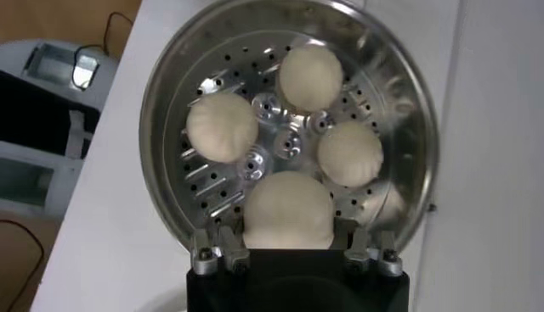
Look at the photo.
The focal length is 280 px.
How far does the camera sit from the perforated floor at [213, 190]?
31cm
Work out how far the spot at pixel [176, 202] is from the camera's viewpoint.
29cm
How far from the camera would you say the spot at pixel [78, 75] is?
94cm
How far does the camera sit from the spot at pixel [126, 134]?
44cm
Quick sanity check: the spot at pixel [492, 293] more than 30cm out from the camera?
yes
